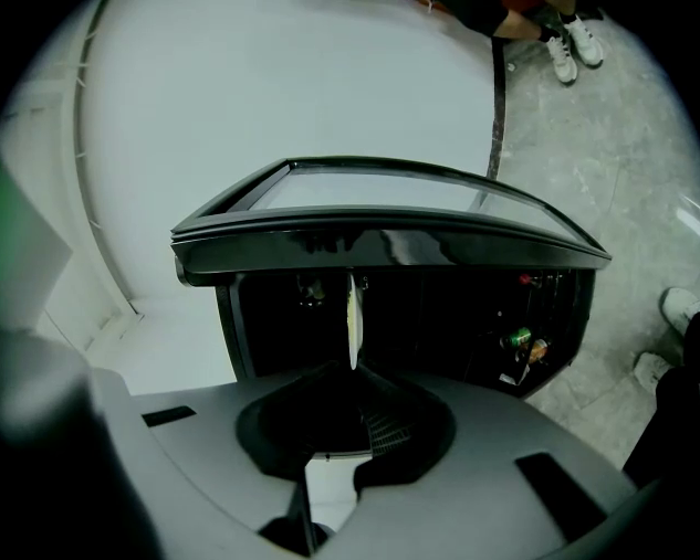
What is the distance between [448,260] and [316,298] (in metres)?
0.161

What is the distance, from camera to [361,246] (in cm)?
12.5

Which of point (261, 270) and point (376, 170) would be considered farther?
point (376, 170)

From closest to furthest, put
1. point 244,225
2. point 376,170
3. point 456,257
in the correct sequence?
point 244,225
point 456,257
point 376,170

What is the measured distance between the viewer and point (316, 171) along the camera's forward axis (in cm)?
34.7

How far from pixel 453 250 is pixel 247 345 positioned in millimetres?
239

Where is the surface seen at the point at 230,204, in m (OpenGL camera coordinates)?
(-0.129, 0.082, -0.149)

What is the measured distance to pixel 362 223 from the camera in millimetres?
107

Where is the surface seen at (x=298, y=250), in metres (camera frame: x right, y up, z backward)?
(-0.037, 0.022, -0.116)

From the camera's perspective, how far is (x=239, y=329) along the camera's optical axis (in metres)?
0.171

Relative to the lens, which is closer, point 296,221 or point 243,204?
point 296,221

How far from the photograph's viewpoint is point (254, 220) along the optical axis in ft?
0.330

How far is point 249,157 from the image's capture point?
51.7cm

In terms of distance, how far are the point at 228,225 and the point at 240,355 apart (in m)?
0.161

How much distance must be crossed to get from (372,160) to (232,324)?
45.5cm

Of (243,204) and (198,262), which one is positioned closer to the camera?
(198,262)

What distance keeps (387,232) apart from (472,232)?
0.074 m

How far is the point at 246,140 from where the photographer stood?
0.474 meters

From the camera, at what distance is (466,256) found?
0.430 ft

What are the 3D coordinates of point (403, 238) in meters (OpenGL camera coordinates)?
(0.038, 0.030, -0.116)

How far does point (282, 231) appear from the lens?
0.106m

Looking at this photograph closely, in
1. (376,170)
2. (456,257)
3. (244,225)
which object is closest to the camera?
(244,225)

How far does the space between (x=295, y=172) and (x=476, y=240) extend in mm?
377
